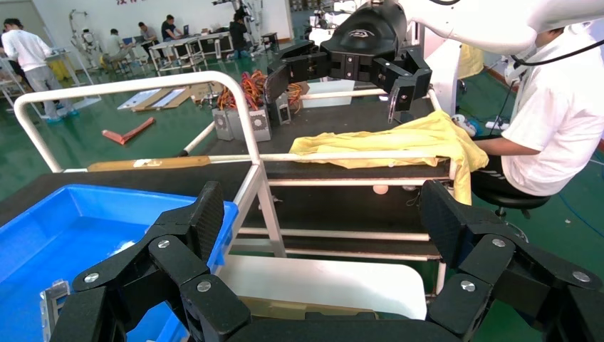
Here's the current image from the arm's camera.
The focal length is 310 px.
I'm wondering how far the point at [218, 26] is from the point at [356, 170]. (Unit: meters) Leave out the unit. 6.203
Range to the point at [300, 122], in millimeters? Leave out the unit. 1574
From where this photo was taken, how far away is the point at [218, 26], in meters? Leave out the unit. 6.231
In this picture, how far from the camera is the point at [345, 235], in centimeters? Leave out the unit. 141.0
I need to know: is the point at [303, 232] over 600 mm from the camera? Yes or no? Yes.
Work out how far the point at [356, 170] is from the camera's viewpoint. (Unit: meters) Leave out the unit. 1.133
